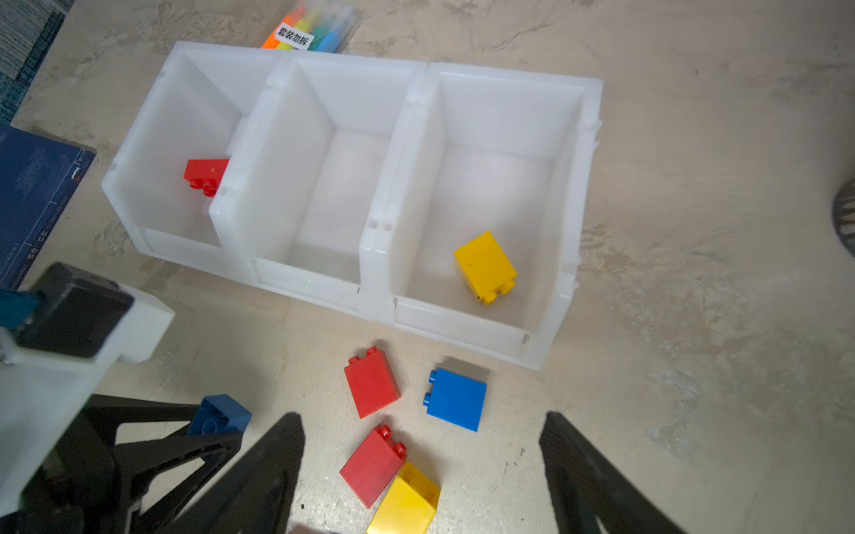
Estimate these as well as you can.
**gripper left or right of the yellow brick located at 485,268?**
left

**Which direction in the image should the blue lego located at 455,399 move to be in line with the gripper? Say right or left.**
left

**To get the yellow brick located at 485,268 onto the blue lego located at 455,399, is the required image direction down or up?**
down

